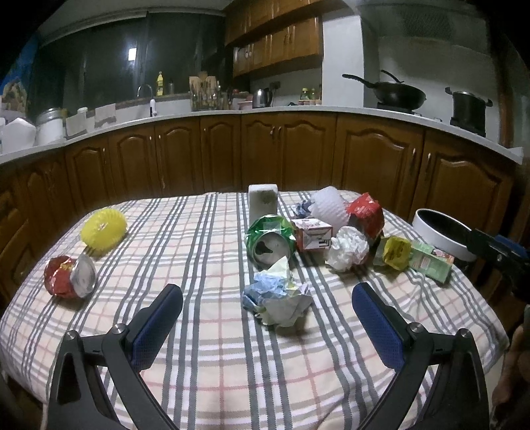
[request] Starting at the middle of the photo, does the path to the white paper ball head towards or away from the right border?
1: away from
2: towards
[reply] 2
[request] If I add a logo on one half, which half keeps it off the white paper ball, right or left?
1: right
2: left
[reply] 2
